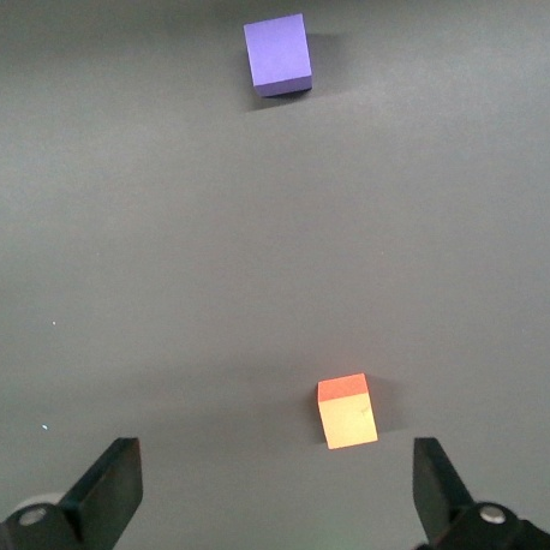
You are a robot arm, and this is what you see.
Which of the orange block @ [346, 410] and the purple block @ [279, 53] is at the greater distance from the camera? the orange block
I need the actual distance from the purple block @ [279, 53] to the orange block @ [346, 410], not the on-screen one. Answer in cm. 40.1 cm
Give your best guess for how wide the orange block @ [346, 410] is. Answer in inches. 2.5 in
